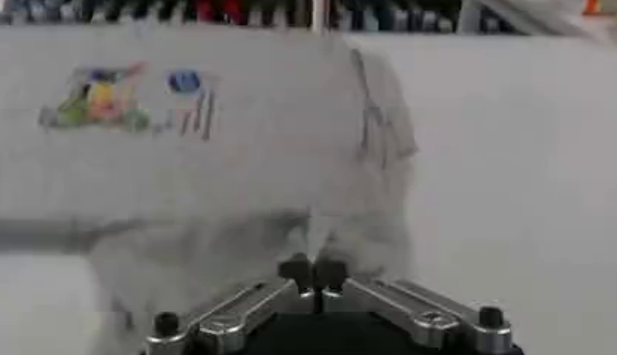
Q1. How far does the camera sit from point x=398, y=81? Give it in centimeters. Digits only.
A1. 53

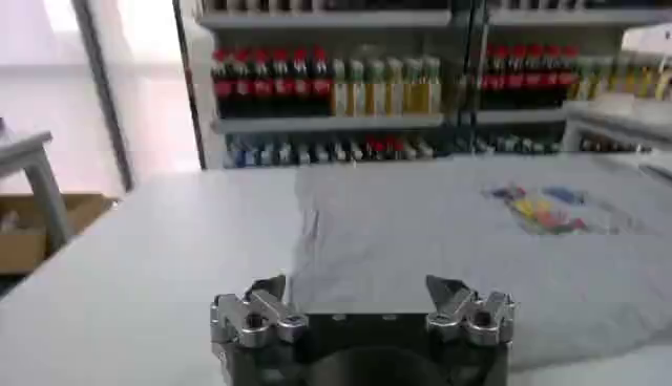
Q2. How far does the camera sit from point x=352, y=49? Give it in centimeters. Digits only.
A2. 155

